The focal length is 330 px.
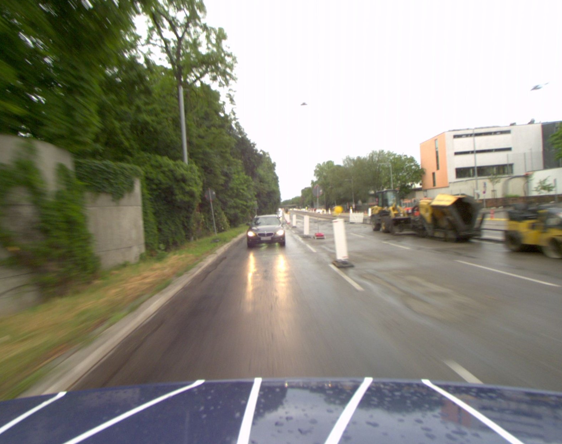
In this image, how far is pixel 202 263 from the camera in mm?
10042

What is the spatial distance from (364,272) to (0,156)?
335 inches

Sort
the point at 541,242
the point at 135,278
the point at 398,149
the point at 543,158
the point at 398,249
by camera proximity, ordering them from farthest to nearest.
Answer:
the point at 398,149 → the point at 543,158 → the point at 398,249 → the point at 541,242 → the point at 135,278

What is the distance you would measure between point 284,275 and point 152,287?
3203mm

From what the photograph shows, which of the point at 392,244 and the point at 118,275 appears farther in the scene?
the point at 392,244

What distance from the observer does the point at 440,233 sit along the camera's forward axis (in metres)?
14.5

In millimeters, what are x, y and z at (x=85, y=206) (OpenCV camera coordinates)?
(-5574, -449, 8875)

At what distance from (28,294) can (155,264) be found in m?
4.20

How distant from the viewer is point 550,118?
60.6 meters

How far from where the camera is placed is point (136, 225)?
12.1 meters

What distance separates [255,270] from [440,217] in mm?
9335

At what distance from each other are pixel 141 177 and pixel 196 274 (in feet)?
20.1

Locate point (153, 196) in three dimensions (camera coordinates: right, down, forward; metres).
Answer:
(-6.17, -1.21, 15.22)

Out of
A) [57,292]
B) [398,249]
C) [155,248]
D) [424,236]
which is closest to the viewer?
[57,292]

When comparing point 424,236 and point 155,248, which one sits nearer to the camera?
point 155,248

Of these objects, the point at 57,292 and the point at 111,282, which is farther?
the point at 111,282

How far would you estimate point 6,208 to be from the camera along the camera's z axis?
6.38 metres

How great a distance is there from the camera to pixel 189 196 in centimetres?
1562

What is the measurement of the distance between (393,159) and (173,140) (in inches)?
2315

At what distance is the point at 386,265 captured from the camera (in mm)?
9137

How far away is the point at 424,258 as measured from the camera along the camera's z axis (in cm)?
1037

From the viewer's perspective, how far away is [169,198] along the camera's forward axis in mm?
15570

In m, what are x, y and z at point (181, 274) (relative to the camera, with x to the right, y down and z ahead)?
(-2.47, 1.29, 7.85)
